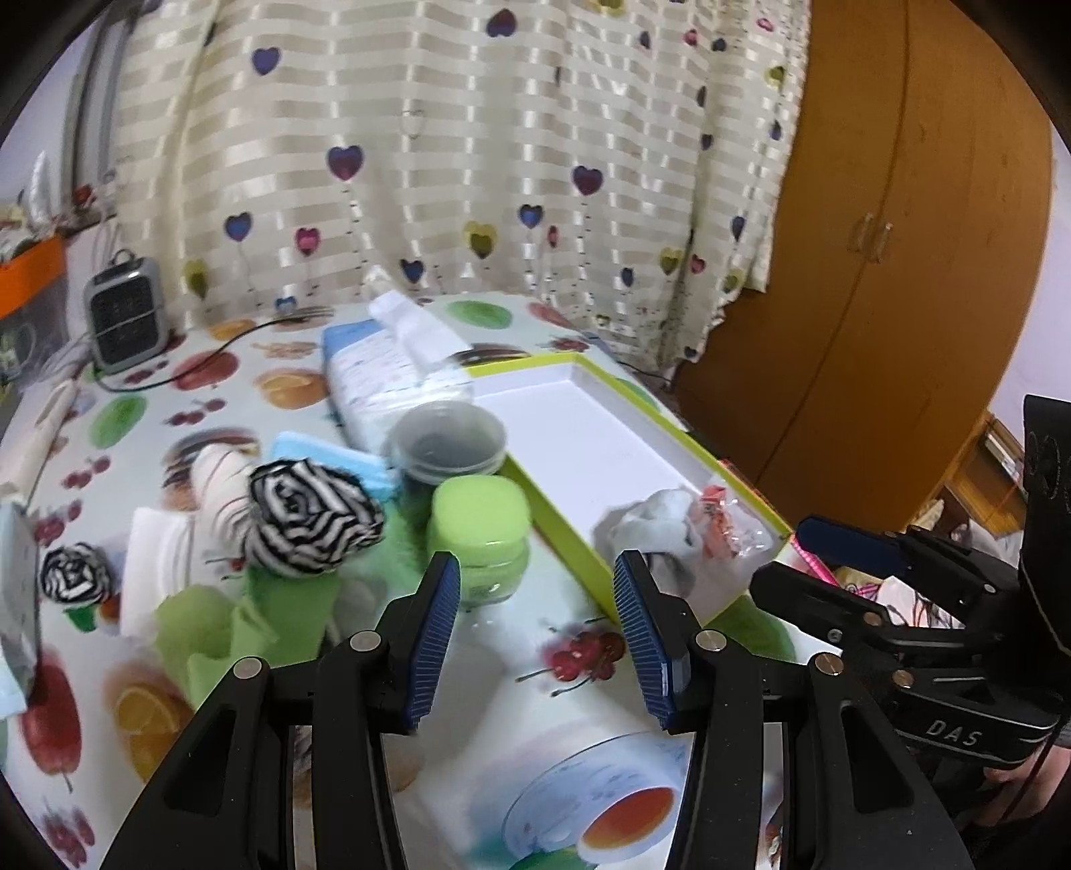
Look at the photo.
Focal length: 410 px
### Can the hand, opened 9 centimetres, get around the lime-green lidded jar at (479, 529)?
yes

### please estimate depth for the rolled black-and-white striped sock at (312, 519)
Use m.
0.169 metres

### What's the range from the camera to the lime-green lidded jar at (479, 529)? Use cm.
19.2 centimetres

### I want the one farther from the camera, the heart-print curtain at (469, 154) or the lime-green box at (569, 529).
the heart-print curtain

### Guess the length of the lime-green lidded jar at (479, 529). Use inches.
2.8 inches

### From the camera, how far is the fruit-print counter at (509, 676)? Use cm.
19.4 centimetres

